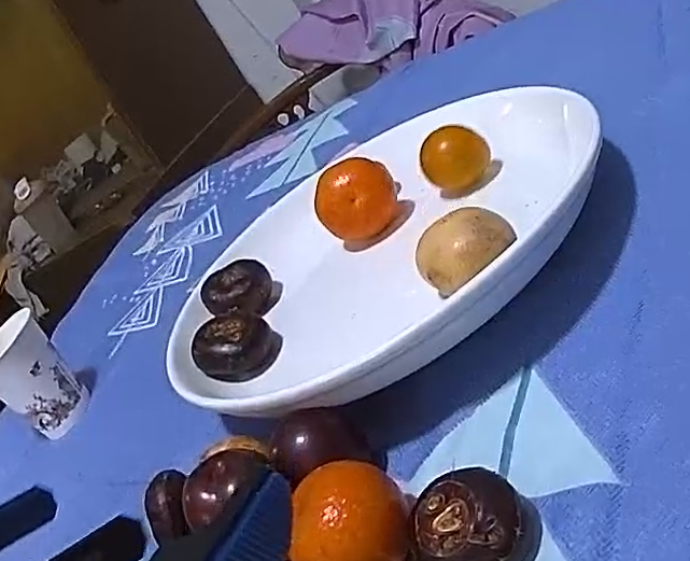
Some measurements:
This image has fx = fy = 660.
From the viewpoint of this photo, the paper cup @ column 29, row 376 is 45.7 cm away.
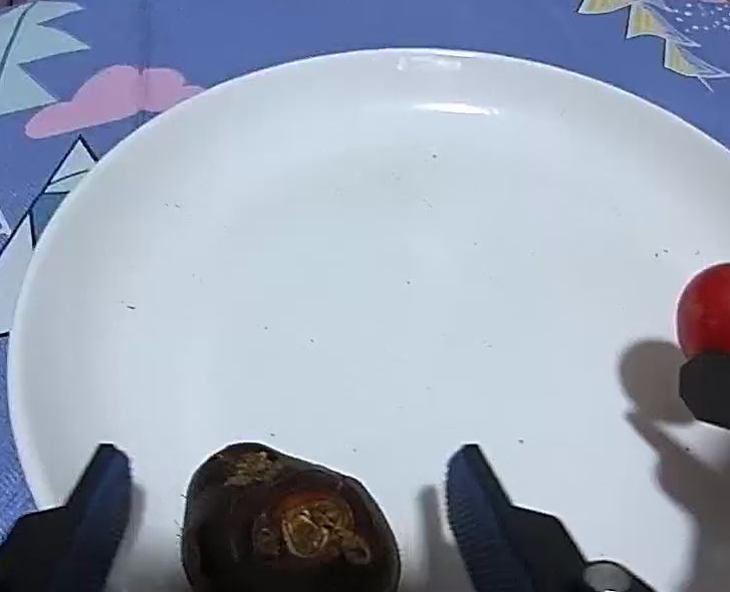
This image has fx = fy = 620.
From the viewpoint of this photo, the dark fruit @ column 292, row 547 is 10.9 cm away.
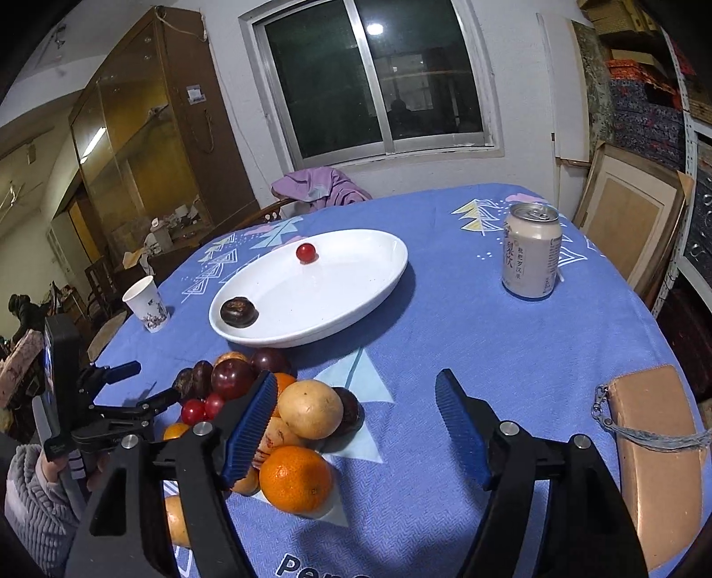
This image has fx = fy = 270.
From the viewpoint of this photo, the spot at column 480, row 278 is 30.3 cm away.
